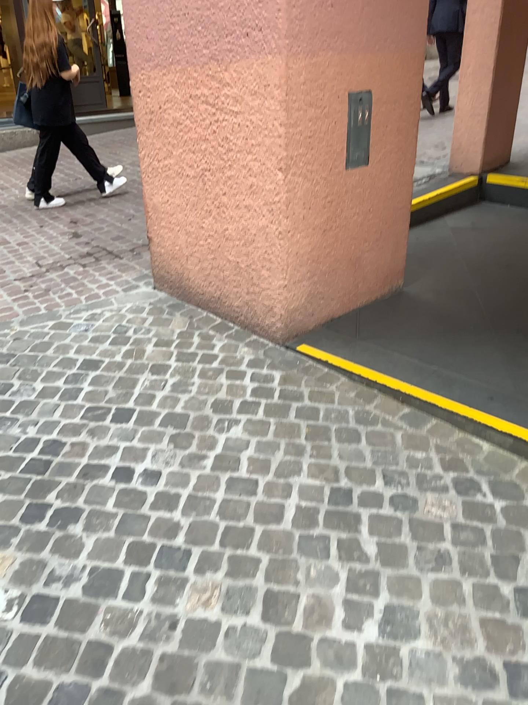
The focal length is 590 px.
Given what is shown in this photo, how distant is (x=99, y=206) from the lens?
4.96m

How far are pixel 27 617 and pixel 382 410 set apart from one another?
136 cm

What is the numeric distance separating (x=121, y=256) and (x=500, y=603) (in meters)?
2.96

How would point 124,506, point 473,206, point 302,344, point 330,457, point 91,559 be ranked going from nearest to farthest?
point 91,559 → point 124,506 → point 330,457 → point 302,344 → point 473,206

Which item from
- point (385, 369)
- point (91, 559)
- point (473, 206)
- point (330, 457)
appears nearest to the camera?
point (91, 559)

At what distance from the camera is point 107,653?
1.46 meters

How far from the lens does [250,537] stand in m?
1.74

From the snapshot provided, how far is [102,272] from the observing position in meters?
3.51

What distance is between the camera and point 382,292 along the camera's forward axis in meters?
3.07

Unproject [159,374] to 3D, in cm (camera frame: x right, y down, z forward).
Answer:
(-44, 13, 249)

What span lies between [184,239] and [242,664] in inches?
77.8

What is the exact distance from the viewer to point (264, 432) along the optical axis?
2.15 m

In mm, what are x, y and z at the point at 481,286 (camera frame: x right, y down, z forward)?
(1188, -317, 3191)

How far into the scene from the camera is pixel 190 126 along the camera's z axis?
258cm

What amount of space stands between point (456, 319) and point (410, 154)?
2.70 feet

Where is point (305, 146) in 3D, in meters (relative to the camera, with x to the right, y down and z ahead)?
(0.17, -0.80, 2.35)

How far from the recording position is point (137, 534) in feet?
5.81

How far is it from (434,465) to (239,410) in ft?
2.45

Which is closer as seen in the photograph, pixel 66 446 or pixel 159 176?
pixel 66 446

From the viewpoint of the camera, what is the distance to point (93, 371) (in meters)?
2.53

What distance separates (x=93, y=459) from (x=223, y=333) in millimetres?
945

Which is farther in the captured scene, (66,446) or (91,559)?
(66,446)

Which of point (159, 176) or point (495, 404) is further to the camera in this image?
point (159, 176)
